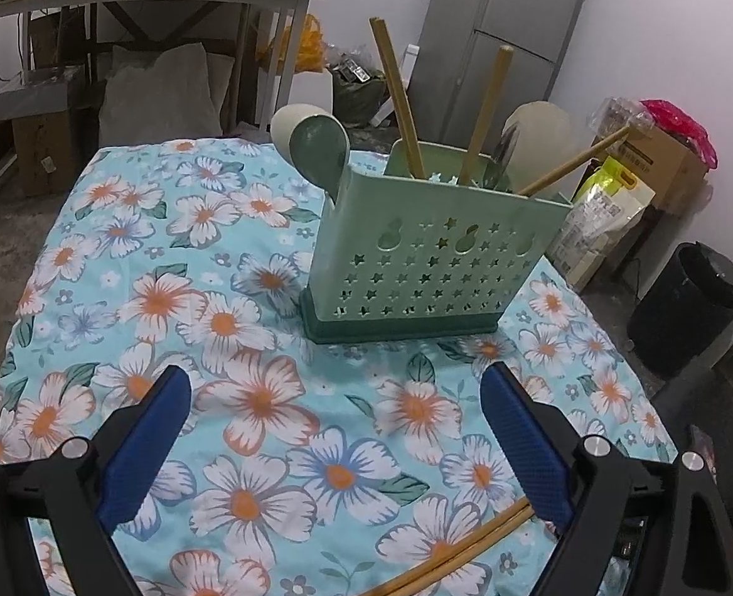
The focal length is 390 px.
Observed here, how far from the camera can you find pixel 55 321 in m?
0.218

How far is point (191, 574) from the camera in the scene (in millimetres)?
145

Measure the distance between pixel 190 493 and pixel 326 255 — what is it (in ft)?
0.564

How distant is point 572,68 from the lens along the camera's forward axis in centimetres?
172.1

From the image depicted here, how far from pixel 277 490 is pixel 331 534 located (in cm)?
4.0

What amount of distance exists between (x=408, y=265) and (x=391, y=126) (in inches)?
87.07

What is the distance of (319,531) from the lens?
0.614 feet

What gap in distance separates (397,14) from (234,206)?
219.8cm

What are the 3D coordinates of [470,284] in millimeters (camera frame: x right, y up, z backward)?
(82, 10, -297)

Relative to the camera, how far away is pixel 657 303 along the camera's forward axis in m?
1.163

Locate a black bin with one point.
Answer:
(693, 306)

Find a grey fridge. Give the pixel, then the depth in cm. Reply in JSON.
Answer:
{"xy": [511, 10], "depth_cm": 143.2}

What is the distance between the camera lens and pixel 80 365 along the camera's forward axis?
192mm

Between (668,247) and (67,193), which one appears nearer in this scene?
(67,193)

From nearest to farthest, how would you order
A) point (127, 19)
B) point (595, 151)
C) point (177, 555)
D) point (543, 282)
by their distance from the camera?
point (177, 555) < point (595, 151) < point (543, 282) < point (127, 19)

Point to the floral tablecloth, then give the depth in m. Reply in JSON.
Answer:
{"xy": [235, 318], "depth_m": 0.255}

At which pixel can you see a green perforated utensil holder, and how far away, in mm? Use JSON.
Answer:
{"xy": [423, 262], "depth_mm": 263}

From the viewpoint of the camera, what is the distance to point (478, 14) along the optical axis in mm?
1469

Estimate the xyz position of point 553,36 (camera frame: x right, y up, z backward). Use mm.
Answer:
(1080, 1401, -1588)

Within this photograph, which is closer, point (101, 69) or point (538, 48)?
point (101, 69)

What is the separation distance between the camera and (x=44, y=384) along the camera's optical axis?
0.582ft
